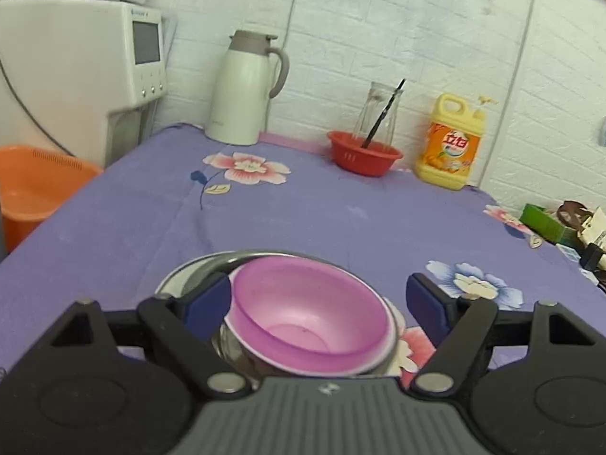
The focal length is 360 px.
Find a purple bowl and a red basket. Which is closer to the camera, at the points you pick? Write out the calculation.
Purple bowl: pixel (303, 316), depth ≈ 25.0 cm
Red basket: pixel (372, 161), depth ≈ 78.2 cm
Depths: 25.0 < 78.2
Answer: purple bowl
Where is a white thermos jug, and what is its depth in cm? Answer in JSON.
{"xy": [243, 90], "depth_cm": 73.7}
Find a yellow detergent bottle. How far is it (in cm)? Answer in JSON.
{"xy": [454, 133], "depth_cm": 86.4}
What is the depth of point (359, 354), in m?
0.187
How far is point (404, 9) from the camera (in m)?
0.841
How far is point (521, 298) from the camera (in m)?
0.433
